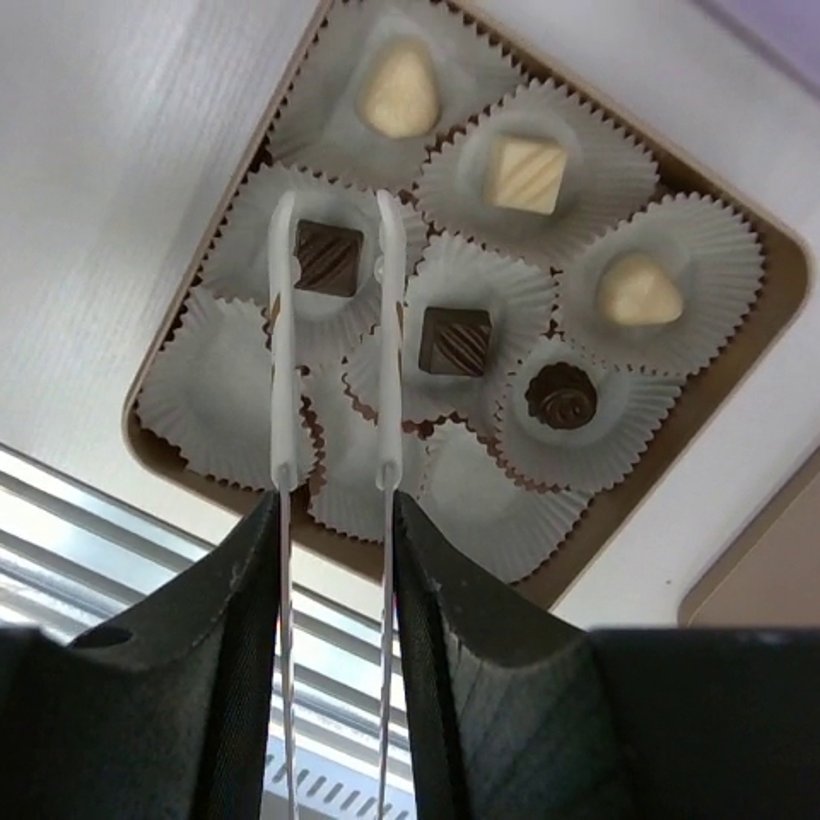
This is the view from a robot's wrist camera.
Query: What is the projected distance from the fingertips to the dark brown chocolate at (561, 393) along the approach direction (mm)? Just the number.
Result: 102
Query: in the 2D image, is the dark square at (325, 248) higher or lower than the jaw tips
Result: higher
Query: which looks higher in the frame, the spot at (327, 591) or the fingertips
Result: the fingertips
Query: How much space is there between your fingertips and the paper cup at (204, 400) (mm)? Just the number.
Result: 146
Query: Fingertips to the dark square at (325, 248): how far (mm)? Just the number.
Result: 134
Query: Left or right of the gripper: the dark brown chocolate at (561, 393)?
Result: right
